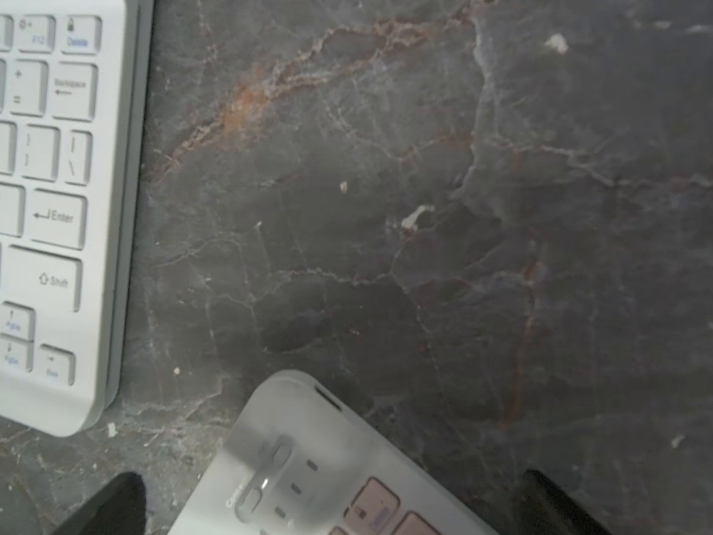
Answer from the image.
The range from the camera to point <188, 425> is 0.12 m.
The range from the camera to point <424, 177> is 0.10 m.
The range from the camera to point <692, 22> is 0.09 m.
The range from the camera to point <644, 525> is 0.10 m.
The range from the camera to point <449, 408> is 0.11 m.
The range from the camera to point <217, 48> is 0.12 m.
